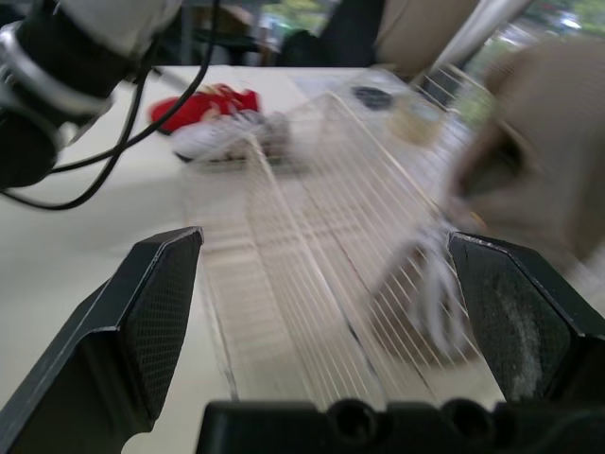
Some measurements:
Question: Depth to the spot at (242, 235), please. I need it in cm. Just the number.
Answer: 40.7

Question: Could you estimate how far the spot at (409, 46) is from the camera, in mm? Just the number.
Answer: 871

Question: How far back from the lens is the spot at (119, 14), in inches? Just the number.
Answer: 8.1

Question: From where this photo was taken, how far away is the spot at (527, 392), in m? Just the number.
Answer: 0.068

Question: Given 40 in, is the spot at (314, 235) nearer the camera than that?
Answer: Yes.

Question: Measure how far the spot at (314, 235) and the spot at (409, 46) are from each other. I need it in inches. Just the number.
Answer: 26.6

